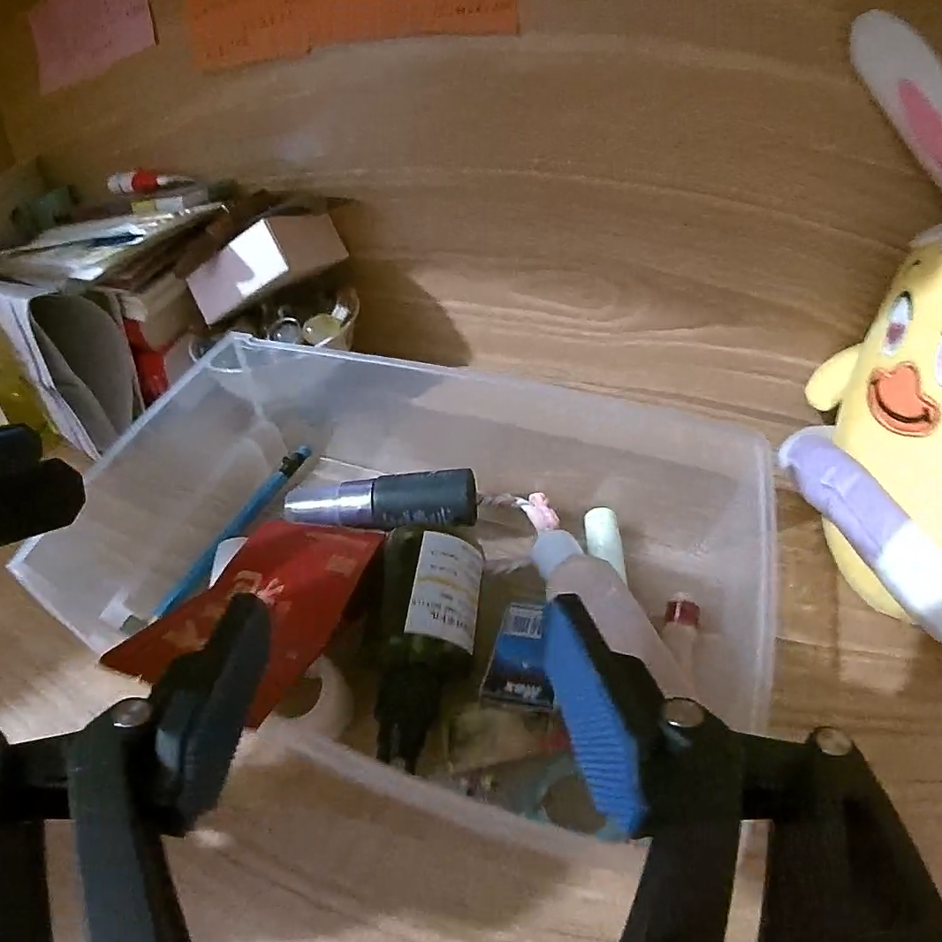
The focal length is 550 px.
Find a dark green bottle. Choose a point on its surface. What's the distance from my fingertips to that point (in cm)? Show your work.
Where the fingertips would meet: at (406, 621), depth ≈ 12.9 cm
Dark green bottle: at (434, 568), depth ≈ 19.3 cm
Forward = object depth - fingertip depth = 19.3 - 12.9 = 6.4 cm
Right of the fingertips ≈ 1.1 cm
Down from the fingertips ≈ -0.2 cm
Total distance = sqrt(forward^2 + right^2 + down^2) = sqrt(6.4^2 + 1.1^2 + (-0.2)^2) = 6.5 cm
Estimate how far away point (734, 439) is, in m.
0.18
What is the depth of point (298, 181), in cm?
31.0
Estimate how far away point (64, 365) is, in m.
0.27
